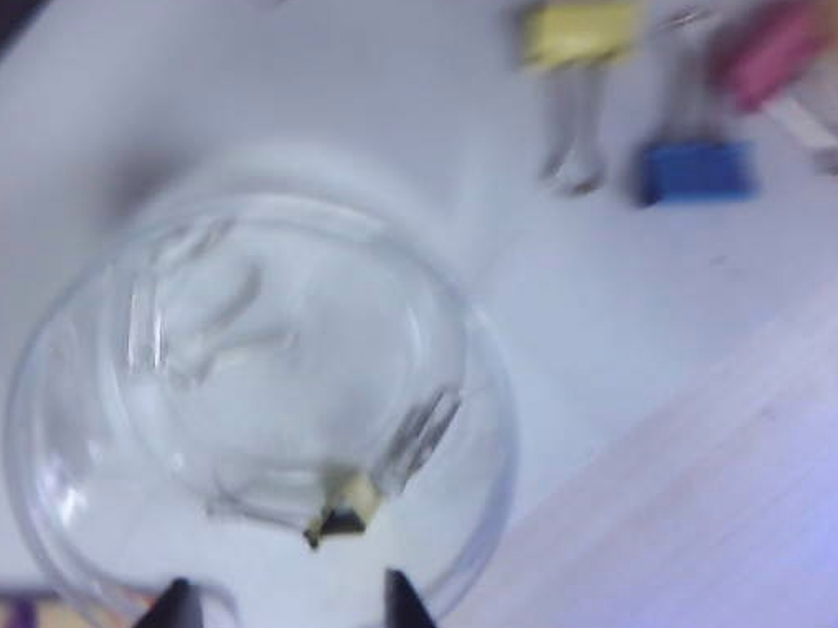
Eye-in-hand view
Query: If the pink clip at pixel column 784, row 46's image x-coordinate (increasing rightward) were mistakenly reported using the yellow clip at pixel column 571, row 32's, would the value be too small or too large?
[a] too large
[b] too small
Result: [b] too small
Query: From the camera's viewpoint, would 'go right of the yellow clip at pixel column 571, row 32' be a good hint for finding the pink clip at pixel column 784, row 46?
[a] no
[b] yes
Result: [b] yes
